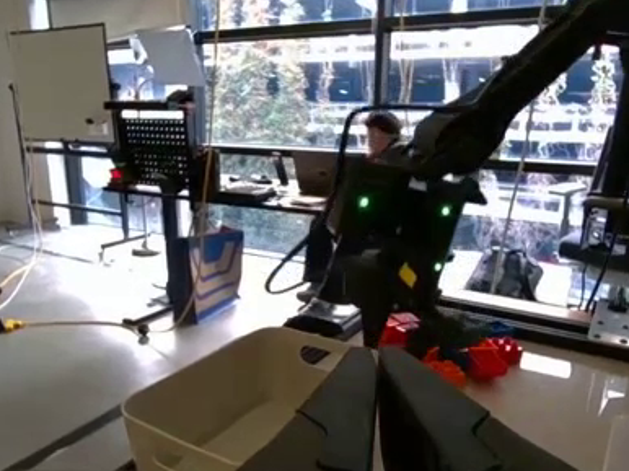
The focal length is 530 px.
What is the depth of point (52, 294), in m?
3.40
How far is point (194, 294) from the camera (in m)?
3.04
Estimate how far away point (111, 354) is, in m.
2.62
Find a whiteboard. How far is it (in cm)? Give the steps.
Location: (61, 74)
Edges: (56, 30), (66, 138)
Size in the image = sqrt((66 - 56)^2 + (138 - 30)^2) = 108 px
Physical size: about 74.5 cm
Depth = focal length * physical size / size in the image = 530 * 74.5 / 108 = 365.6 cm
